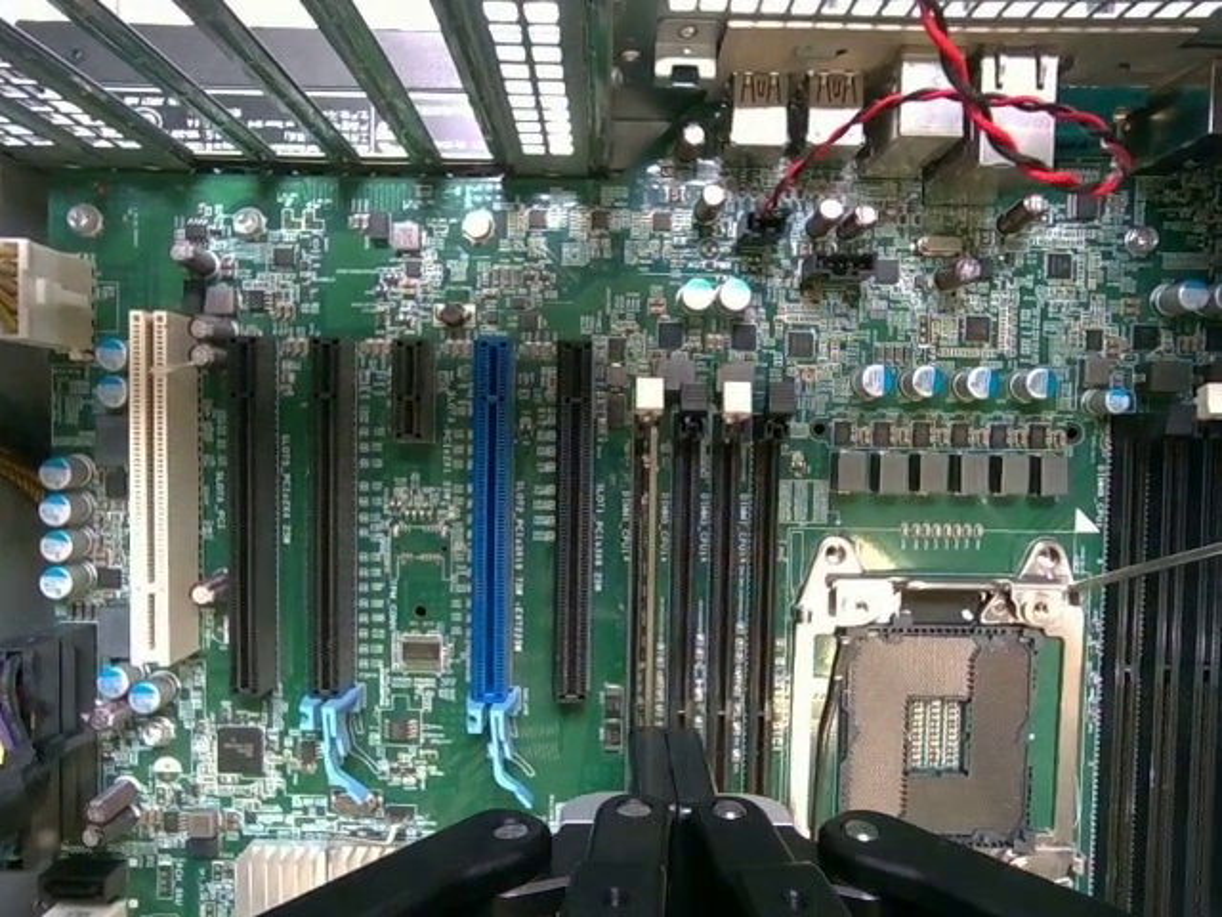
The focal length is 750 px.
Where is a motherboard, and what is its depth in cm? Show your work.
Location: (455, 482)
Opposite edges: (45, 548), (1106, 521)
Size in pixels = sqrt((1106 - 45)^2 + (548 - 521)^2) = 1061 px
Actual size: about 27.3 cm
Depth = focal length * actual size / size in pixels = 750 * 27.3 / 1061 = 19.3 cm
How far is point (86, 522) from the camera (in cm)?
19.3
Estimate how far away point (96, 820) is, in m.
0.186
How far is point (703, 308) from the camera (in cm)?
18.6
